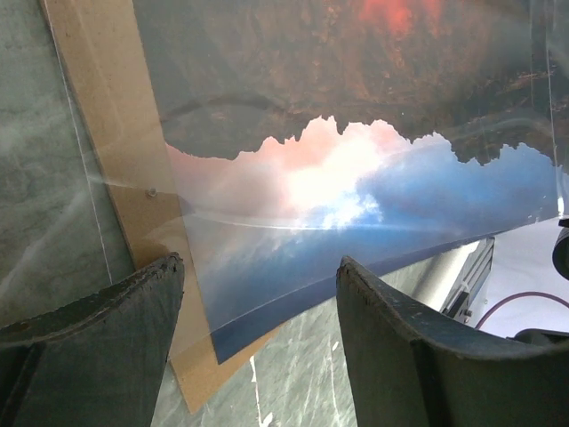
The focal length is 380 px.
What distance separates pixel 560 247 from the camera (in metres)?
0.408

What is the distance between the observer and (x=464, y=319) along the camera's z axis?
2.046ft

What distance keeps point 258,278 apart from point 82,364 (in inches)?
4.99

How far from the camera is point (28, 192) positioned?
10.8 cm

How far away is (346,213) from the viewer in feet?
0.807

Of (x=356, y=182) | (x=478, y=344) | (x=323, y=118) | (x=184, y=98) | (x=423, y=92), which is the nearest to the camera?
(x=478, y=344)

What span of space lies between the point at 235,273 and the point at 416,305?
10.4 cm

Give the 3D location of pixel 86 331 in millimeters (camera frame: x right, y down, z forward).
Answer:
(-40, 24, 75)

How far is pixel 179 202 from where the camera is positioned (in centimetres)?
15.0

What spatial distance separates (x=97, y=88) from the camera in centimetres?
11.7

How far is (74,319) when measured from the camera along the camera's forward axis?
80 mm

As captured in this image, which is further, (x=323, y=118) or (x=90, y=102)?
(x=323, y=118)

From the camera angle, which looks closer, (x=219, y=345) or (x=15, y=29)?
(x=15, y=29)

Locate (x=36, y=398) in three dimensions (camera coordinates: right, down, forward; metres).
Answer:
(-0.040, 0.030, 0.060)

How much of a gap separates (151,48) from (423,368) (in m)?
0.123

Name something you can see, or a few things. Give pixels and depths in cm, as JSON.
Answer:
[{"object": "brown backing board", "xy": [108, 116], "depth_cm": 12.2}]

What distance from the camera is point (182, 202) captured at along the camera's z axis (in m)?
0.151
